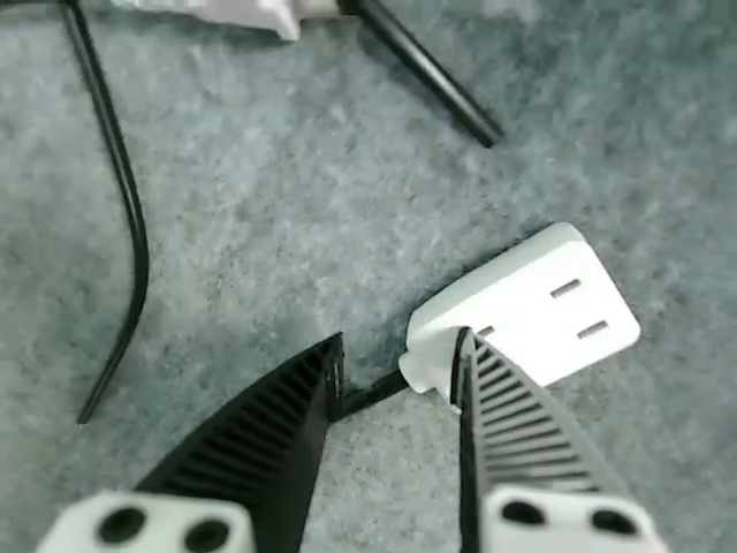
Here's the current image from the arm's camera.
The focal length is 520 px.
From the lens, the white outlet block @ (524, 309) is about 0.120 metres away.
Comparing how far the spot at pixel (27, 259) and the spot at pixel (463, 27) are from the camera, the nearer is the spot at pixel (463, 27).
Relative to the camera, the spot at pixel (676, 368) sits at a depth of 0.141 metres.
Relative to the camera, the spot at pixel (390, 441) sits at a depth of 0.156 metres.
